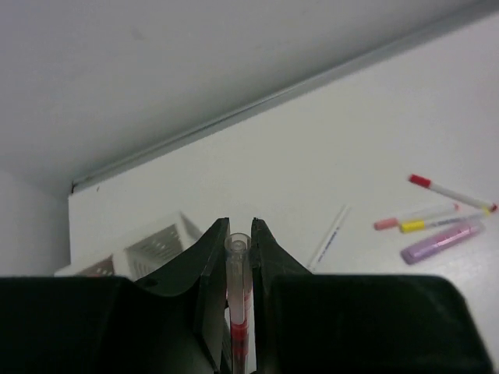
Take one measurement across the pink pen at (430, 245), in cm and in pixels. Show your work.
Real size ~ 12.4 cm
Opposite edges: (403, 258), (481, 222)
Apparent size = sqrt((481 - 403)**2 + (258 - 222)**2) = 86 px
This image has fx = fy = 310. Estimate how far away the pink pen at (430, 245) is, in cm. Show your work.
Distance from the camera = focal length * real size / apparent size = 310 * 12.4 / 86 = 44.7 cm
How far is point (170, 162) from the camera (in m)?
0.617
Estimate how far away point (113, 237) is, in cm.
56.3
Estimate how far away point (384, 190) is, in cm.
49.4
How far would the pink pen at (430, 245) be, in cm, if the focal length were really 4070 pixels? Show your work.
Distance from the camera = focal length * real size / apparent size = 4070 * 12.4 / 86 = 586.8 cm
